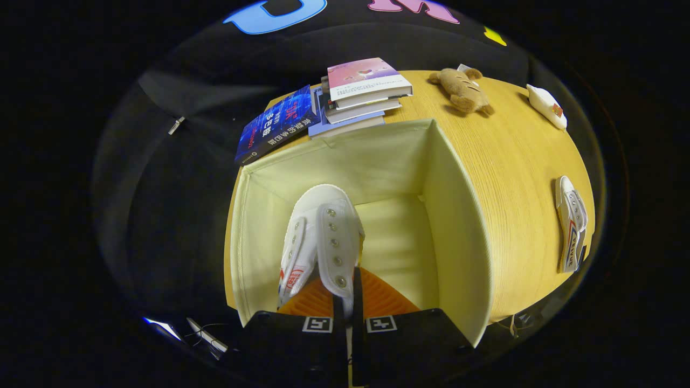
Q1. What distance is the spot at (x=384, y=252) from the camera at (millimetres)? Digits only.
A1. 246

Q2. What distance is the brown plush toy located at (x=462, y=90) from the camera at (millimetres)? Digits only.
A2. 258

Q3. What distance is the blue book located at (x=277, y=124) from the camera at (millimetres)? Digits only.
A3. 349

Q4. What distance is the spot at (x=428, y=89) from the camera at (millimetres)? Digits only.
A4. 355

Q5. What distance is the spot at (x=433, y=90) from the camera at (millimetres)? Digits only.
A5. 350

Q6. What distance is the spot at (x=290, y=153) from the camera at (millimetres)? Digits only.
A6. 162

